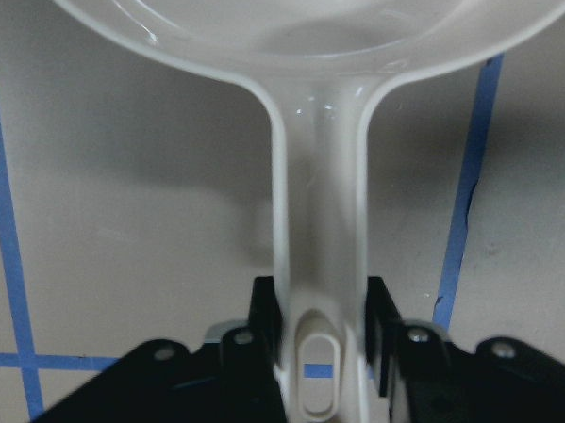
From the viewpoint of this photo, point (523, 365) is 96 mm away.
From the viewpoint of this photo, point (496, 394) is 95 mm away.
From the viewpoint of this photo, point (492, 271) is 243 mm away.
